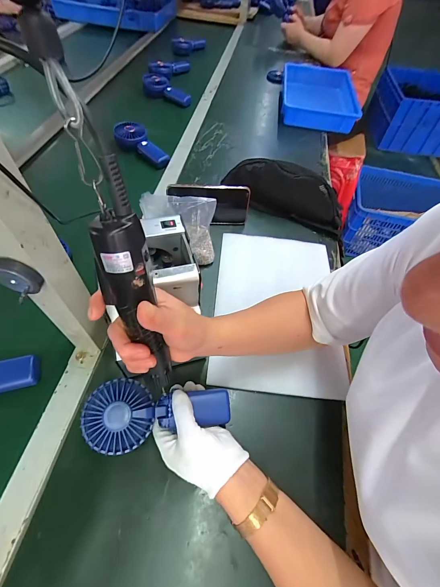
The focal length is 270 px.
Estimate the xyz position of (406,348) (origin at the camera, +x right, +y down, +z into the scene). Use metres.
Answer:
(0.164, 0.049, 0.241)

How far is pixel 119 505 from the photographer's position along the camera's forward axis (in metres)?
0.326

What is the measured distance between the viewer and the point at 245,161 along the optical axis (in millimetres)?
626

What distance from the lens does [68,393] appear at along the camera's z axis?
1.279 ft

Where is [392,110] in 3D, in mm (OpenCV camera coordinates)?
(1204, -1278, 1908)

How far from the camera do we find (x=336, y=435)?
0.397m

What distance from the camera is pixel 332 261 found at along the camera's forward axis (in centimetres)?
58.2

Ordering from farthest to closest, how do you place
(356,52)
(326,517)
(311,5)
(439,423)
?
(311,5)
(356,52)
(326,517)
(439,423)

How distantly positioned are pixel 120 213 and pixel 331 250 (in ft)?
1.702

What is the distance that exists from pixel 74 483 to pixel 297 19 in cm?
182.4

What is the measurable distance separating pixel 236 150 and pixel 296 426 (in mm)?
736

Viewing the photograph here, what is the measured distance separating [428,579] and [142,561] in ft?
0.915

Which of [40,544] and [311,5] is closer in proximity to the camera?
[40,544]

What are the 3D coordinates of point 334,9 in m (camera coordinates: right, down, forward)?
(0.476, -1.184, 1.140)

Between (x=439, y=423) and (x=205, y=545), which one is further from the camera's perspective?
(x=205, y=545)

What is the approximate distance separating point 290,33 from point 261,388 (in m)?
1.615

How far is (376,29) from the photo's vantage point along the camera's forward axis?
1102 mm

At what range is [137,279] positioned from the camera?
217mm

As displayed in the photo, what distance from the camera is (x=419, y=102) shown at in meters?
1.801

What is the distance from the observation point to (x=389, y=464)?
0.221 metres

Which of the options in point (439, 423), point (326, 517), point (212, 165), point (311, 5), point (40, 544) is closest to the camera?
point (439, 423)

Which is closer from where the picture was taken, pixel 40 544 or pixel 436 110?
pixel 40 544

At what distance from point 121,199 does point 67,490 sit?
13.76 inches
